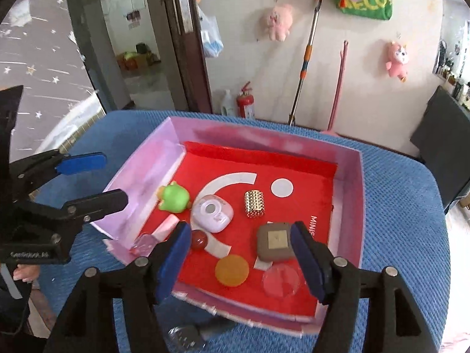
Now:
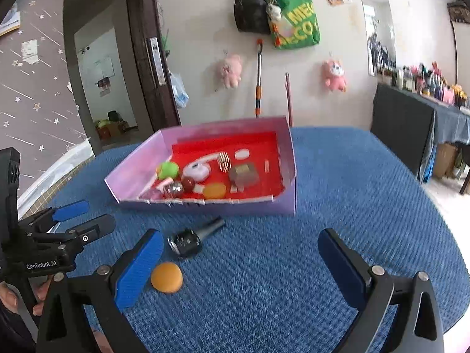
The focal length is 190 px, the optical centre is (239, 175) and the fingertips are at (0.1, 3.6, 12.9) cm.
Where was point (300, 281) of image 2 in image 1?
out of view
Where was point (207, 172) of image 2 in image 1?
[226, 222]
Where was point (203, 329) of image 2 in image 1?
out of view
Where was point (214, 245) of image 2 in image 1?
[221, 342]
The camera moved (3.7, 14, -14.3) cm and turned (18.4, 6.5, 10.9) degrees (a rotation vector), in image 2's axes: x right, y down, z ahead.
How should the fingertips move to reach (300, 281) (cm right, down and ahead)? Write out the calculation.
Same point in image 1: out of view, so can't triangulate
Depth by eye ~ 16.7 cm
Right of the camera ~ 6.3 cm
Down from the camera ~ 10.9 cm
From the fingertips = (right, down, depth) - fingertips = (6.3, 10.9, 16.7) - (0.1, 3.6, 12.9) = (6.2, 7.3, 3.8) cm
Would closing now pinch that exact spot? no
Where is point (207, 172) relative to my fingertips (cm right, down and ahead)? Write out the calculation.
Same point in image 1: (226, 222)
Lens distortion: small
Corrected for the turn = (226, 222) rotated by (-18.4, -6.5, -10.9) degrees = (218, 300)
Parallax in y = 300 - 172 = 128 px
Pixels from centre = 300 - 175 = 125 px
Depth = (focal length * move down - pixels from centre * move ahead) / parallax = (190 * 14 - 125 * (-14.3)) / 128 = (2660 - (-1787.5)) / 128 = 4447.5 / 128 = 34.7 cm
Right of the camera ~ -6.1 cm
Down from the camera ~ -0.6 cm
From the fingertips = (right, down, depth) - fingertips = (-6.1, -0.6, 34.7) - (0.1, 3.6, 12.9) = (-6.2, -4.2, 21.8) cm
Would closing now pinch that exact spot? no
